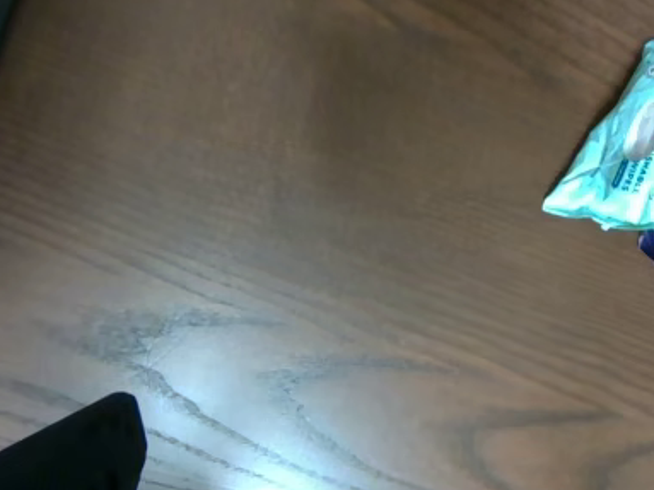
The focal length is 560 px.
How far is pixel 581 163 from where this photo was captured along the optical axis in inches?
12.33

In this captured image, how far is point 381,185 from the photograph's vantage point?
32.4 cm

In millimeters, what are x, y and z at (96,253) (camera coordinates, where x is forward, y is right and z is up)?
(321, -123, -4)

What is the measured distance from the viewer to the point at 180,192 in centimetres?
32.1

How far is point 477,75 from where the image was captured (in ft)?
1.057

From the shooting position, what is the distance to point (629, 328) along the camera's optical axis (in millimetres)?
334

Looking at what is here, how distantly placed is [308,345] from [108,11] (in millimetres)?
214

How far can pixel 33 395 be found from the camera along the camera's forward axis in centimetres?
32.5

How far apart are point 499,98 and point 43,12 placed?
256 millimetres

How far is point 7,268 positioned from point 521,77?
12.13 inches

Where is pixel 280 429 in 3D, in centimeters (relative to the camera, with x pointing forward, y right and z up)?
(33.1, -2.5, -10.7)

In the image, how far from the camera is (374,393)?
331mm

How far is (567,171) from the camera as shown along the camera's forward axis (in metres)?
0.326

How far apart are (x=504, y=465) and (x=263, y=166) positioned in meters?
0.234

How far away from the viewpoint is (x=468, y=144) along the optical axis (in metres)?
0.324

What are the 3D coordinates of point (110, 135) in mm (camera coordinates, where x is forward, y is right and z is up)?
(318, -116, 60)

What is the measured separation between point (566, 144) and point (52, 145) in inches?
11.55

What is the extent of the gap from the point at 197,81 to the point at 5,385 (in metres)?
0.193
